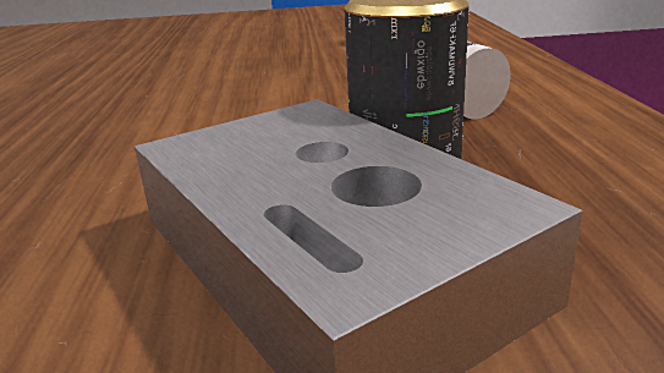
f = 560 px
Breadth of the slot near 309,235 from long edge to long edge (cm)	1.4
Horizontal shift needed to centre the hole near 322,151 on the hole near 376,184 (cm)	4.8
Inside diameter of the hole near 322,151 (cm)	2.7
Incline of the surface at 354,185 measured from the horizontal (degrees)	90
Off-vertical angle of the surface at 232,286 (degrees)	0
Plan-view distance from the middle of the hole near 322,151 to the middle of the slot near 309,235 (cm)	8.1
